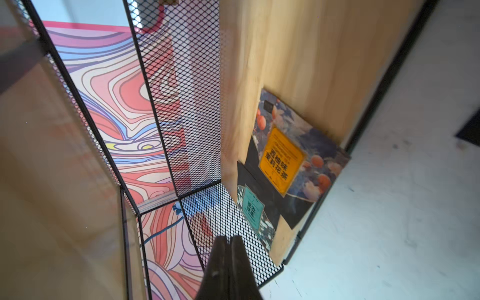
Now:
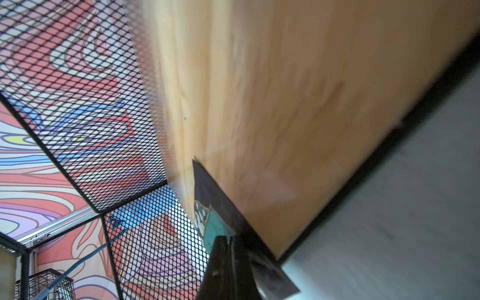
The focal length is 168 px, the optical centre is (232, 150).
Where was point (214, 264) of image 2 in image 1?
on the gripper
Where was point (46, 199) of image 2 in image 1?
hidden
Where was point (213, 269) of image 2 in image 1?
on the gripper
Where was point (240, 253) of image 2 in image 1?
on the gripper
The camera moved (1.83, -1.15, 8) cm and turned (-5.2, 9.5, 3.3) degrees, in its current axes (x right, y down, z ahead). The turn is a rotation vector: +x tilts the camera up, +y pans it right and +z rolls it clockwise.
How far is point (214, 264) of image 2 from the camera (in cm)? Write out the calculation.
Same point in image 1: it moves with the camera, so can't triangulate
Depth ≈ 7.0 cm
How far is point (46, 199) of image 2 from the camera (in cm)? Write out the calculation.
Same point in image 1: hidden, so can't triangulate
Depth ≈ 48.2 cm
